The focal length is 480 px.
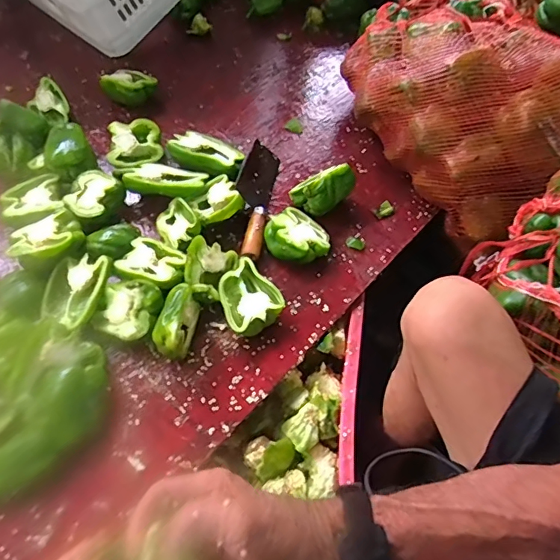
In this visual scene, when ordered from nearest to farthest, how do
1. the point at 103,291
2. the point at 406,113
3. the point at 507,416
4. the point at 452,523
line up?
the point at 452,523 → the point at 507,416 → the point at 103,291 → the point at 406,113

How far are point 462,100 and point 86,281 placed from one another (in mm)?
574

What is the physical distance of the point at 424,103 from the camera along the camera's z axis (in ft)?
2.219

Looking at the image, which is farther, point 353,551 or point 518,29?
point 518,29

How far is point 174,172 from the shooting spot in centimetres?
74.2

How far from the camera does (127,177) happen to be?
711mm

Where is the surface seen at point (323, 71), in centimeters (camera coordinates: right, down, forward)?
(8.6, -41.2, 91.5)

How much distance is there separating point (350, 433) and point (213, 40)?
0.813 metres

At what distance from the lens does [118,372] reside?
2.058 ft

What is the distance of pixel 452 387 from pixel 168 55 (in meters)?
0.835

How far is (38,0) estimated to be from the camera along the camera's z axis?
96.1 centimetres

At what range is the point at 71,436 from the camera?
554 millimetres

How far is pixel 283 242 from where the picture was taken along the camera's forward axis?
0.672 meters

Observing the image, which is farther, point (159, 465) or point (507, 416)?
point (159, 465)

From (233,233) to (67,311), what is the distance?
25.2cm

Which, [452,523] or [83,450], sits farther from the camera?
[83,450]

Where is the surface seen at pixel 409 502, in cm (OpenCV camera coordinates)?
(9.5, 16.1, 35.5)

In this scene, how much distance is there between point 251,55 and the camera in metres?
0.945

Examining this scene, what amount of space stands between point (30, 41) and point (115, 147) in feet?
1.314

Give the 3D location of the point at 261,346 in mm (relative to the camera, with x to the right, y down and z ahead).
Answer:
(-23, 87, 634)

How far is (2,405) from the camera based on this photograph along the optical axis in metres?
0.582

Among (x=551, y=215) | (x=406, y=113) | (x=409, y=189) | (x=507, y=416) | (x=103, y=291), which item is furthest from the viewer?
(x=409, y=189)

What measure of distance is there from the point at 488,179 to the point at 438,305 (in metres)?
0.319
